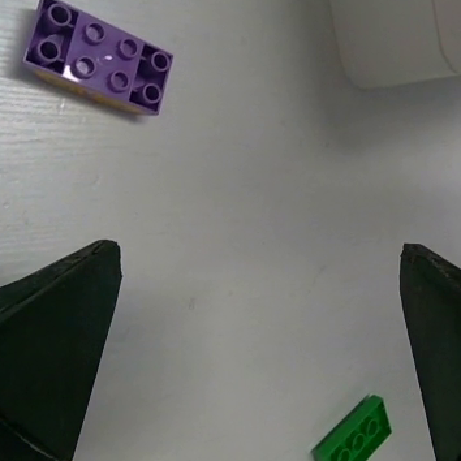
Input: What is the depth of the purple lego located at column 78, row 54 relative to the green brick located at column 356, row 438, as seen from the camera: farther or closer?
Output: closer
Input: Determine if the green brick located at column 356, row 438 sits right or left of the purple lego located at column 78, row 54 in the picture.
Output: right
Input: Is the green brick located at column 356, row 438 down or up from the purple lego located at column 78, row 54 as it appears in the image?
Output: down
Input: Based on the photo, is the purple lego located at column 78, row 54 narrow enough to grip with fingers that open to 8 centimetres?
Output: Yes
